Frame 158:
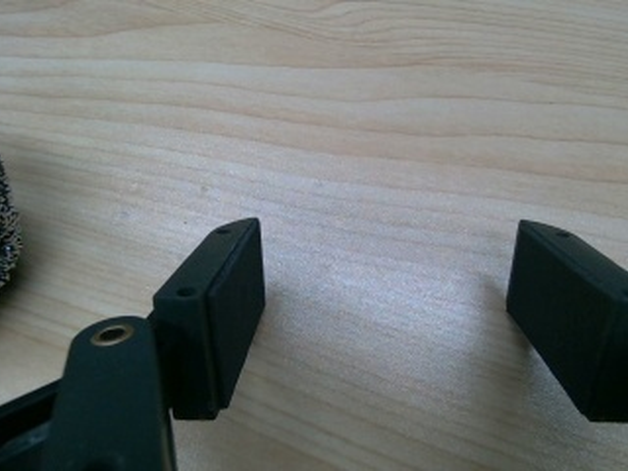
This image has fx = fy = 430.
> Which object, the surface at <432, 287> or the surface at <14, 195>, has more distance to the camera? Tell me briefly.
The surface at <14, 195> lies farther out.
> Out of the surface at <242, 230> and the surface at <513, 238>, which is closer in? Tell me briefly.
Should be the surface at <242, 230>.
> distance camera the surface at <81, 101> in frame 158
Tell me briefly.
The depth is 14.6 centimetres.
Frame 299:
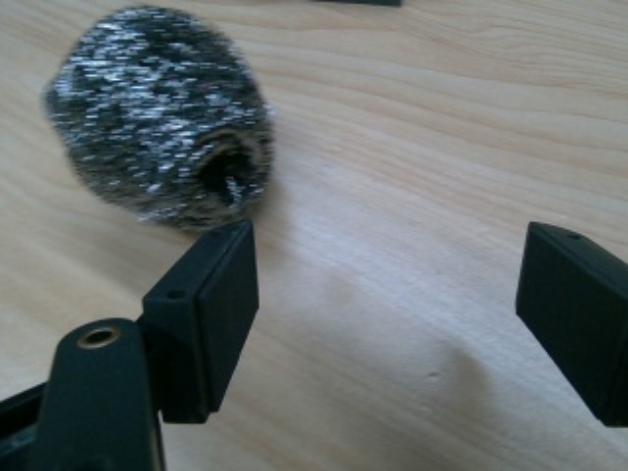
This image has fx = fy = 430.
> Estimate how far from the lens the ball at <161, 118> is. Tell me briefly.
Depth: 10.8 centimetres.
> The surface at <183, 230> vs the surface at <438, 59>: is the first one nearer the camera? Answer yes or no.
yes
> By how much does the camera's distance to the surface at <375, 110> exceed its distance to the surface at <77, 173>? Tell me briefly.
4.9 centimetres more distance.
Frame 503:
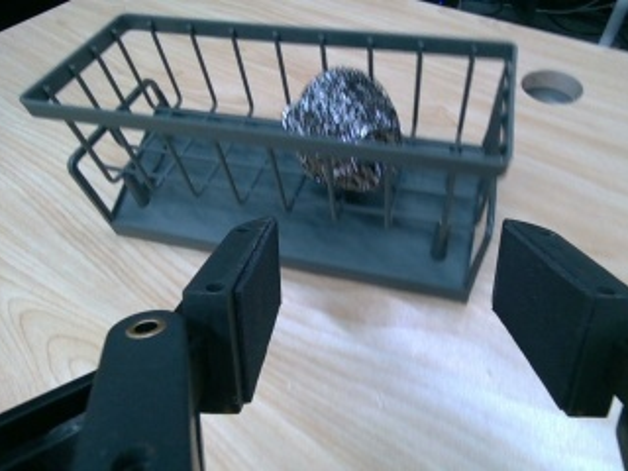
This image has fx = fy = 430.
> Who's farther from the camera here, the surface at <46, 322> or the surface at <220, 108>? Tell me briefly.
The surface at <220, 108> lies farther out.
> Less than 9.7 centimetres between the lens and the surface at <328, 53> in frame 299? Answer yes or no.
no
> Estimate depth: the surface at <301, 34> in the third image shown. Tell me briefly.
I'd say 23.5 centimetres.
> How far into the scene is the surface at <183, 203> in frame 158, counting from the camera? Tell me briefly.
About 12.3 centimetres.
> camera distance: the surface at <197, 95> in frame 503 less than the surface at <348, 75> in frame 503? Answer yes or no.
no
